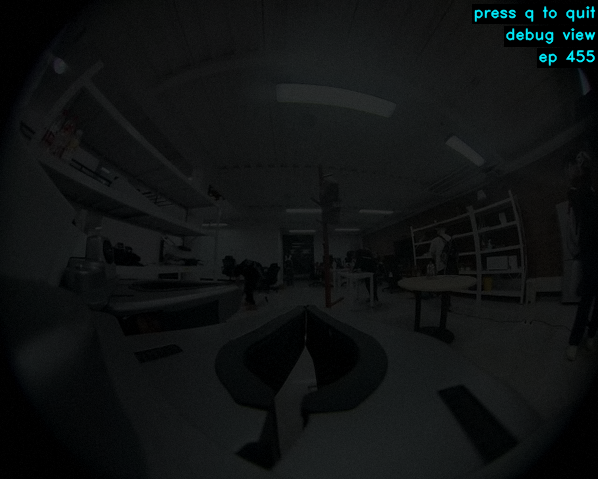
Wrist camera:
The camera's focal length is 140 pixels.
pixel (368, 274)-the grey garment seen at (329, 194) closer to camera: grey garment seen at (329, 194)
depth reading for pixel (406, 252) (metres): 3.4
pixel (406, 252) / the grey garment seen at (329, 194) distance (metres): 4.0
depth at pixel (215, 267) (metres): 1.3
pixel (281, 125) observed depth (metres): 1.3
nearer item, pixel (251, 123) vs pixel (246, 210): pixel (251, 123)
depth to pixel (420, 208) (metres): 3.1
